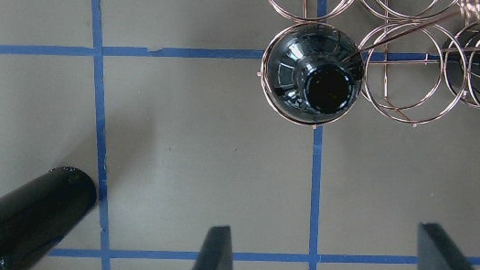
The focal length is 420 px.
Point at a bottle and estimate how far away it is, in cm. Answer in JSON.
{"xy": [313, 69], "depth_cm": 21.4}
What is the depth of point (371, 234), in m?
0.496
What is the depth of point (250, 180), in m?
0.486
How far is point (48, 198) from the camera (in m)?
0.409
